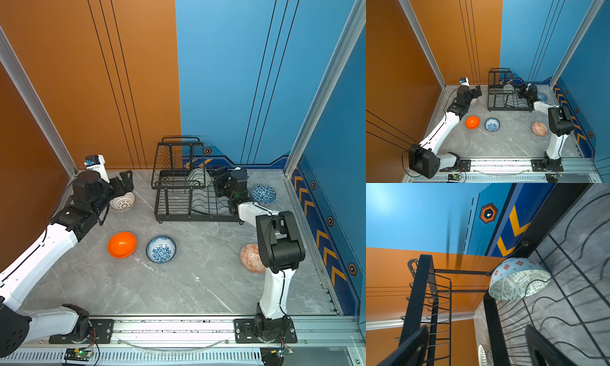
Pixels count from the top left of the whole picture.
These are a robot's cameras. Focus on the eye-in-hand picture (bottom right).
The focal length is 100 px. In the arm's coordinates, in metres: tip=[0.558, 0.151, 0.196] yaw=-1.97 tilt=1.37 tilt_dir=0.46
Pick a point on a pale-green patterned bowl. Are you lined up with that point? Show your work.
Pale-green patterned bowl: at (519, 279)
Going straight down, the gripper lands at: (591, 319)
Error right in the picture: about -0.118 m
Error up in the picture: about 0.068 m
Picture right, in the arm's axes = (cos(yaw), sin(yaw)) = (cos(-1.97), sin(-1.97)) = (-0.389, -0.921)
Picture up, in the arm's axes = (-sin(yaw), cos(yaw)) = (0.921, -0.389)
Move = error right * picture right + error up * picture up = -0.118 * (-0.389, -0.921) + 0.068 * (0.921, -0.389) = (0.109, 0.082) m
Goal = tip + move = (0.558, 0.151) + (0.109, 0.082) = (0.667, 0.233) m
Length of the move = sqrt(0.109^2 + 0.082^2) = 0.136 m
Lined up (within 0.02 m)? 0.136 >= 0.02, so no
